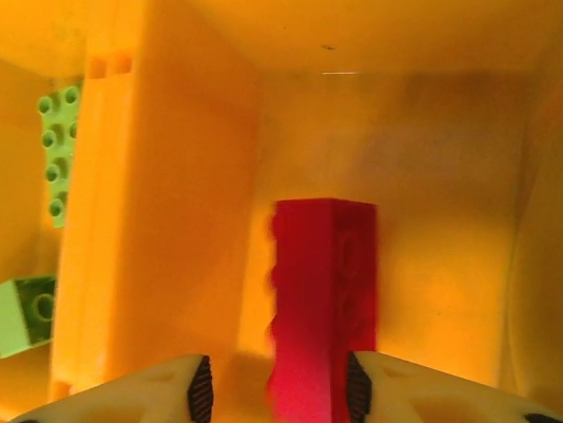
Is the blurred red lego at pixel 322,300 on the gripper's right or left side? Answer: Right, judging by the image.
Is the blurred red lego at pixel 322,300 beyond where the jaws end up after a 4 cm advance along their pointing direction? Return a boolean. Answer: False
